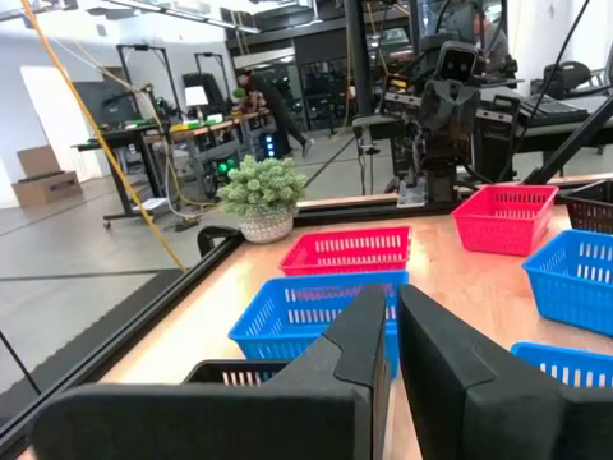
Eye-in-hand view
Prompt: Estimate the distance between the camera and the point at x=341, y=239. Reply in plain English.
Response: I'd say 0.56 meters.

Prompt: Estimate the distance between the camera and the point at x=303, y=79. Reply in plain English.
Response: I'd say 4.82 meters.

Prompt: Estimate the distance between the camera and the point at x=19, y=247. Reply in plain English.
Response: I'd say 4.66 meters.

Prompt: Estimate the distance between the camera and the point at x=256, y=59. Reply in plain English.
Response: I'd say 4.89 meters.

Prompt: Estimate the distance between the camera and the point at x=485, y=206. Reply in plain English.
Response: I'd say 0.63 meters.

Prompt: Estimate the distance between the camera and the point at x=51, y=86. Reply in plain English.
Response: I'd say 5.47 meters.

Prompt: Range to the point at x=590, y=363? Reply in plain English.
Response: The point at x=590, y=363 sits about 0.24 meters away.

